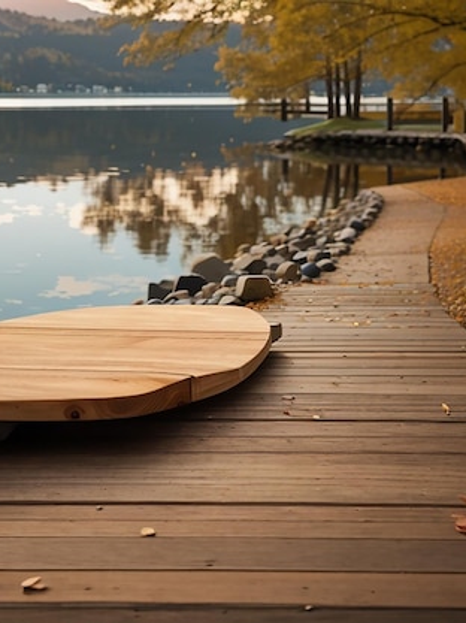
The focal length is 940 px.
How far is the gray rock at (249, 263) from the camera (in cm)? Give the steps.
Endpoints: (232, 263), (266, 265)
True size ≈ 33.9 cm
Size in the image = √((266 - 232)² + (265 - 263)²) = 34 px
Depth = focal length · true size / size in the image = 940 · 33.9 / 34 = 937.2 cm
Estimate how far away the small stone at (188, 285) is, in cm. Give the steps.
Endpoints: (174, 283), (206, 283)
True size ≈ 31.0 cm
Size in the image = 206 - 174 = 32 px
Depth = focal length · true size / size in the image = 940 · 31.0 / 32 = 910.6 cm
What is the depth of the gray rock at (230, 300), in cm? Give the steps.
Endpoints: (216, 302), (245, 303)
True size ≈ 21.3 cm
Size in the image = √((245 - 216)² + (303 - 302)²) = 29 px
Depth = focal length · true size / size in the image = 940 · 21.3 / 29 = 690.4 cm
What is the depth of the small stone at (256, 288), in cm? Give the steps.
Endpoints: (234, 290), (274, 290)
True size ≈ 29.4 cm
Size in the image = 274 - 234 = 40 px
Depth = focal length · true size / size in the image = 940 · 29.4 / 40 = 690.9 cm
